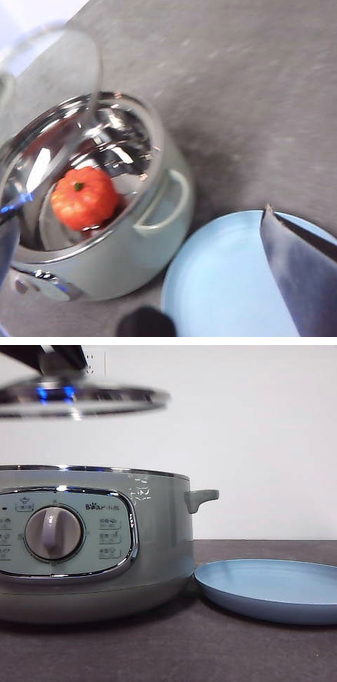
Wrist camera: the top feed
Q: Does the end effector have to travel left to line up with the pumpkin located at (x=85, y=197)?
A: Yes.
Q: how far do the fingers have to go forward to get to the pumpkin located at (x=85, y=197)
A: The pumpkin located at (x=85, y=197) is 9.4 inches ahead.
